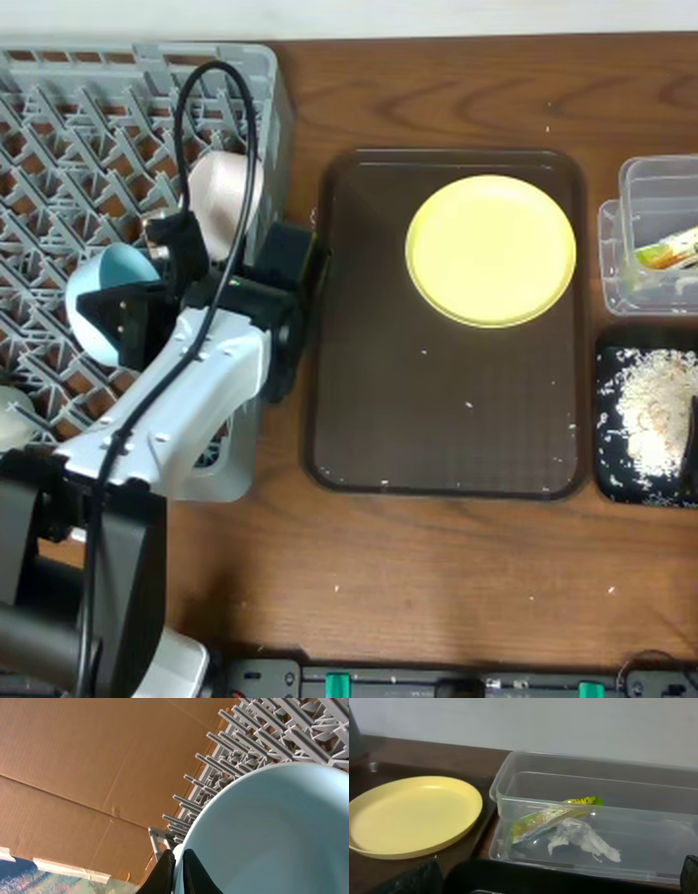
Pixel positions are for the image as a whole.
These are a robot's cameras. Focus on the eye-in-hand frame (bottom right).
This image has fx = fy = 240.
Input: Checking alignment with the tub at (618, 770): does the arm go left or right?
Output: right
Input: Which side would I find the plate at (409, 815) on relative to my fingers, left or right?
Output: left
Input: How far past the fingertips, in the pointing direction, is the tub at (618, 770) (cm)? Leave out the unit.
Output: 27.2
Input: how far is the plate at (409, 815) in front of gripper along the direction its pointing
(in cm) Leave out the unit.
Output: 23.8
